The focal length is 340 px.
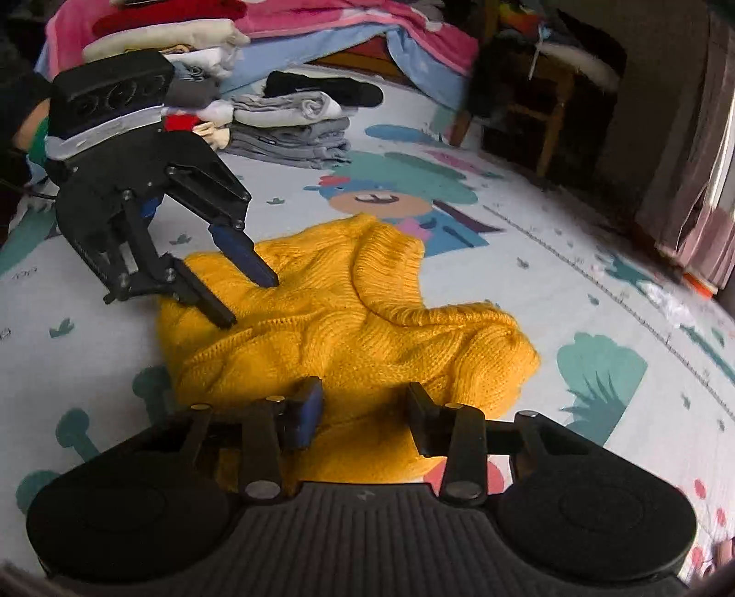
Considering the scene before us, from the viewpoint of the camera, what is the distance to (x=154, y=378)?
0.609 feet

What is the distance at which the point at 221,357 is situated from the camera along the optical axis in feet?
0.480

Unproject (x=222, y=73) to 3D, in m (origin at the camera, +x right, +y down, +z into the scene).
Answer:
(-0.261, -0.443, 0.477)

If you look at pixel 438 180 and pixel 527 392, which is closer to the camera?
pixel 527 392

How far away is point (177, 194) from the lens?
19.8cm

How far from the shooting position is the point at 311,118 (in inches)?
18.23

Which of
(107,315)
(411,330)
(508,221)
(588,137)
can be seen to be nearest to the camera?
(411,330)

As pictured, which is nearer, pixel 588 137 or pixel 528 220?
pixel 528 220

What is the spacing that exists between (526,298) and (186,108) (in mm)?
588

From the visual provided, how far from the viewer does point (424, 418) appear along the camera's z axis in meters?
0.105

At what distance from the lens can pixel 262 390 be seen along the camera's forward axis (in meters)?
0.137

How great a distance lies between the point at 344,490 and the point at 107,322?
0.249 m

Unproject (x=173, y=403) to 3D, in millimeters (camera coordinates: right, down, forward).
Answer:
(-113, 54, 176)

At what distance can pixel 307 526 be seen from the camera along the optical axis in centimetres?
4.7

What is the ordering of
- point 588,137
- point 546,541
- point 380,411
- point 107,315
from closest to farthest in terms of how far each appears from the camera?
point 546,541, point 380,411, point 107,315, point 588,137

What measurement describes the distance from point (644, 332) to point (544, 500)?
462mm

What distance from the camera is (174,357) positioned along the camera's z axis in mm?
169

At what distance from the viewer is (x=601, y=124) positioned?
2.977 feet

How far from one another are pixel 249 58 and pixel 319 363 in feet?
2.722

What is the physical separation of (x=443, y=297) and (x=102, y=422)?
0.962ft

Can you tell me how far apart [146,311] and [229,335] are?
0.428 ft

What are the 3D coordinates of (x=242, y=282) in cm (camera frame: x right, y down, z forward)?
(-7.5, -1.9, 20.2)

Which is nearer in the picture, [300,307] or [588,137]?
[300,307]
